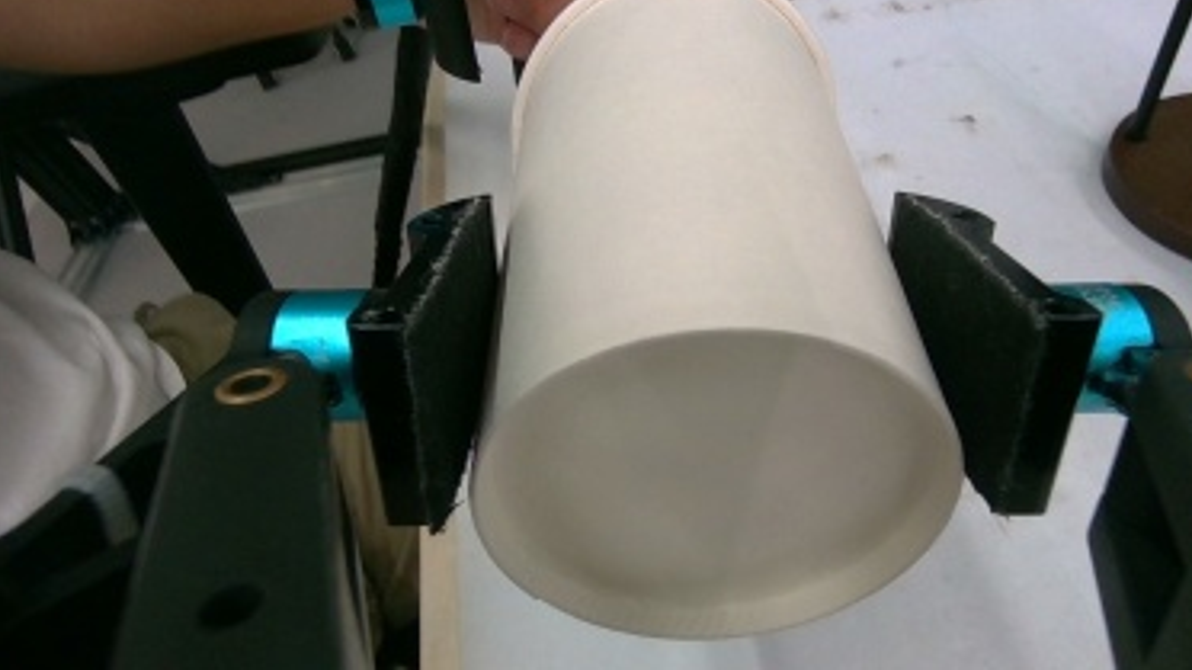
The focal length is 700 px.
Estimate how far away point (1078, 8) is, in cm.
38.9
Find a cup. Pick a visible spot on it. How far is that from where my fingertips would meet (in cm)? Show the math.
Where the fingertips would meet: at (691, 325), depth ≈ 11.2 cm
Cup: at (712, 299), depth ≈ 7.1 cm
Ahead = object depth − fingertip depth = 7.1 − 11.2 = -4.1 cm
Right of the fingertips ≈ -0.1 cm
Down from the fingertips ≈ -0.5 cm
Straight-line distance = √(ahead² + right² + down²) = √((-4.1)² + (-0.1)² + (-0.5)²) = 4.1 cm
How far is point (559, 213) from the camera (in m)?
0.09
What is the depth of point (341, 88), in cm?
167.4
